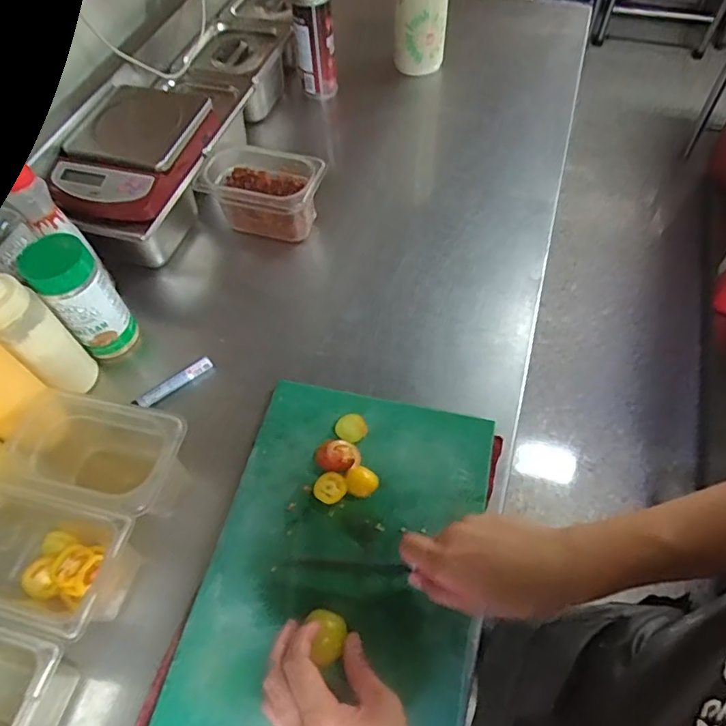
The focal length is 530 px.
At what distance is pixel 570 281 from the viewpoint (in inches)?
74.58

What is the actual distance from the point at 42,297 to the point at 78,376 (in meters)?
0.10

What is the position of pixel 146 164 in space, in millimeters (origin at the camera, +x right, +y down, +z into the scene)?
(-280, -257, 689)

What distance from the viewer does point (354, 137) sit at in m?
1.06

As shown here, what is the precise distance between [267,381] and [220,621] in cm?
27.8

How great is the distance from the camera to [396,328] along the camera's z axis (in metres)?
0.70

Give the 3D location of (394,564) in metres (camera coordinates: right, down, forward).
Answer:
(0.029, 0.187, 0.496)

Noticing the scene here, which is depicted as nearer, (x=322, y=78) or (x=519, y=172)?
(x=519, y=172)

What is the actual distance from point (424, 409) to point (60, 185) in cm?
55.1

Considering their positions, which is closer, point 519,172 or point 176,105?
point 176,105

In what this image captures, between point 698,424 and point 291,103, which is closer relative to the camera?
point 291,103

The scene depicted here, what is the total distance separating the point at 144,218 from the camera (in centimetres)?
68.6

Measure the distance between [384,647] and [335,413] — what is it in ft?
0.81

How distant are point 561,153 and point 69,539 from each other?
2.900 ft

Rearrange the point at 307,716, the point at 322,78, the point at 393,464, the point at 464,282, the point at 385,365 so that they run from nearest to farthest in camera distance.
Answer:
the point at 307,716
the point at 393,464
the point at 385,365
the point at 464,282
the point at 322,78

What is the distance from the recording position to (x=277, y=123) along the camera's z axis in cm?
100.8

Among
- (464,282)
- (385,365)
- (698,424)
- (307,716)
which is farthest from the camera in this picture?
(698,424)

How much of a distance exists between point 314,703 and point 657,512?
0.984 ft

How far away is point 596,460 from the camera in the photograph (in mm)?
1571

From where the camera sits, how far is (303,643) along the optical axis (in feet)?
1.42

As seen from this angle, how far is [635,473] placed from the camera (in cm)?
154.3

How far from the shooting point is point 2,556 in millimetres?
542

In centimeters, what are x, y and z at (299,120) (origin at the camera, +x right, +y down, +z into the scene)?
(-12.4, -47.6, 104.7)
